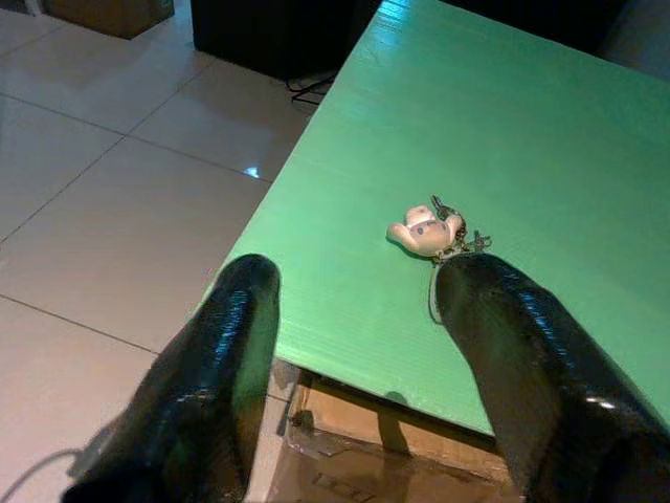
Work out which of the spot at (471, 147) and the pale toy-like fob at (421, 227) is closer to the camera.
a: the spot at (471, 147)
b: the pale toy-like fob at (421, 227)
b: the pale toy-like fob at (421, 227)
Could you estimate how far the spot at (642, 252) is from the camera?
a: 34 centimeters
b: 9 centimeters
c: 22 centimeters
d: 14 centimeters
a: 34 centimeters
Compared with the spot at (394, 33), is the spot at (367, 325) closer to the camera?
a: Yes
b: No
a: Yes
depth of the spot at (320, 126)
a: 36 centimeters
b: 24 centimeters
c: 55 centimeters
a: 36 centimeters
